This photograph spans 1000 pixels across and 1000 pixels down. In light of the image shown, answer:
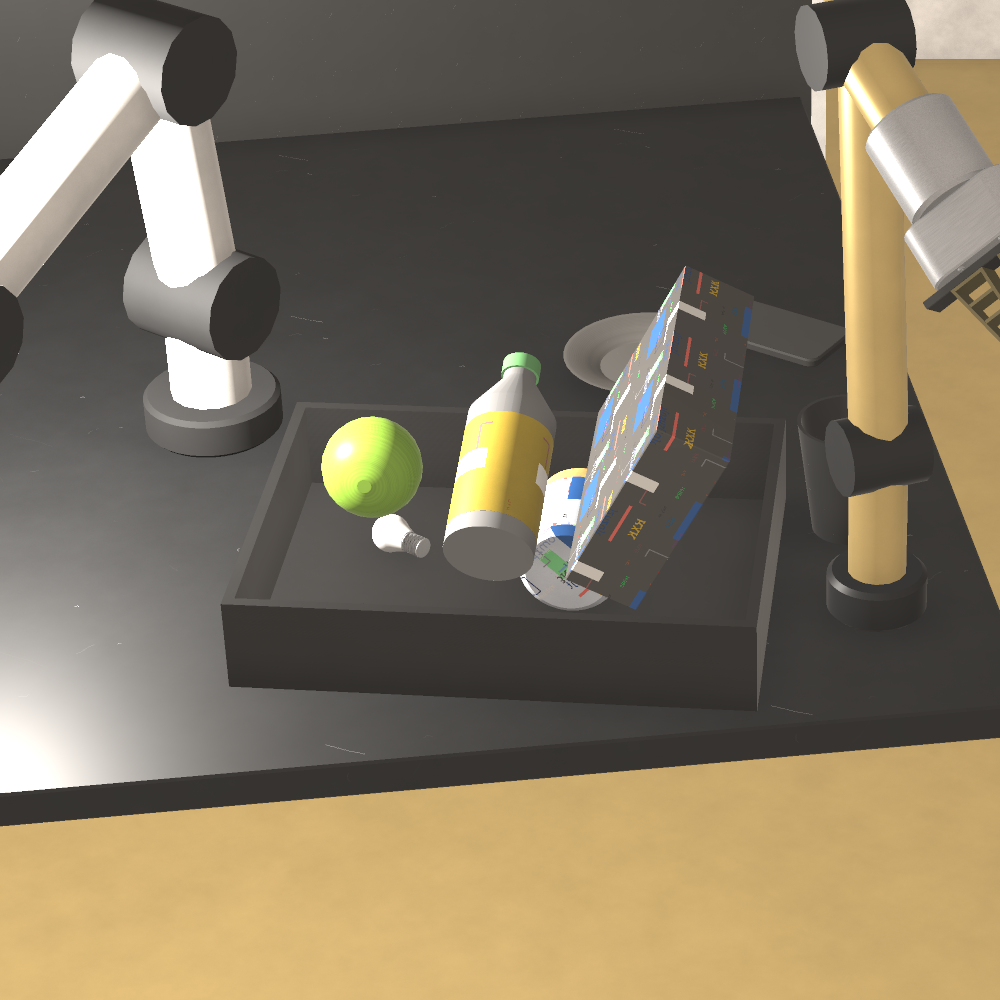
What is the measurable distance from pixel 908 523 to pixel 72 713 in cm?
68.7

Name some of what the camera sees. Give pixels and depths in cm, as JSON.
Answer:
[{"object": "bulb", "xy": [398, 536], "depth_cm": 273.2}, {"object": "bottle", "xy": [502, 476], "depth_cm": 260.5}]

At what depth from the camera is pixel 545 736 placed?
2.536 m

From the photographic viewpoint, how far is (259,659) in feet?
8.501

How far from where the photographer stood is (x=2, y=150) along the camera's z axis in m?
3.398

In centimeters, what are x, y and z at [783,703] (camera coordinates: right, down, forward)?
(21.1, 15.1, 255.9)

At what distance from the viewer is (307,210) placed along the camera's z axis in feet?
10.757

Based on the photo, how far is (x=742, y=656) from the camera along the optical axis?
8.293 ft

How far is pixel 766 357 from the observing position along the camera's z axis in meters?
3.001

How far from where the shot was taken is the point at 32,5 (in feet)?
10.895

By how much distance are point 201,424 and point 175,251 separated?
0.510 feet

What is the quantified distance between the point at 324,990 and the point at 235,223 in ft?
2.530

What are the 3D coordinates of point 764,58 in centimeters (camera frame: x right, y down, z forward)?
(26.3, -43.8, 342.0)

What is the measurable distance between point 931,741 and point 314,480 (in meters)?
0.590

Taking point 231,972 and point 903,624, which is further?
point 231,972

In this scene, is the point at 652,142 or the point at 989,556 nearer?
the point at 652,142

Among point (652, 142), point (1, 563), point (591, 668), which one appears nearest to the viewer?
point (591, 668)

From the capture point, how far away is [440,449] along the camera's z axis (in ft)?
9.235
